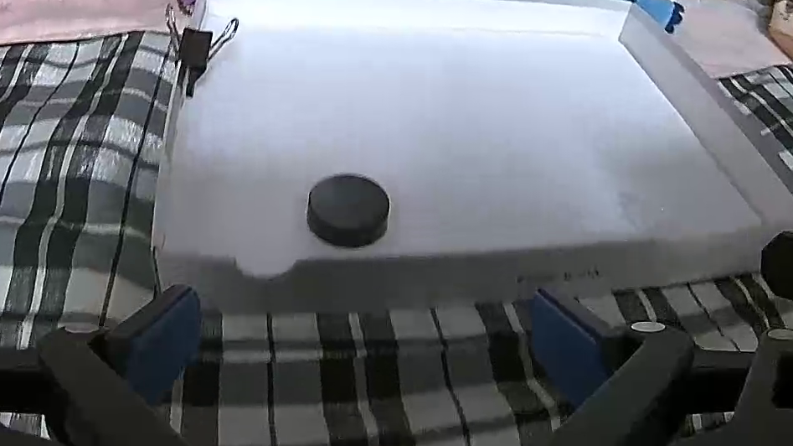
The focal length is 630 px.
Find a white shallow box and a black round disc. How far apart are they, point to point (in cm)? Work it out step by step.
White shallow box: at (542, 139), depth ≈ 32.0 cm
Black round disc: at (347, 207), depth ≈ 25.1 cm
Gap across the image ≈ 10.3 cm
Depth gap = 32.0 − 25.1 = 6.9 cm
Distance = √(gap across the image² + depth gap²) = √(10.3² + 6.9²) = 12.4 cm
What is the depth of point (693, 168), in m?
0.320
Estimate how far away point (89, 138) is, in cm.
26.3
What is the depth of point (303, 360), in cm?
20.3
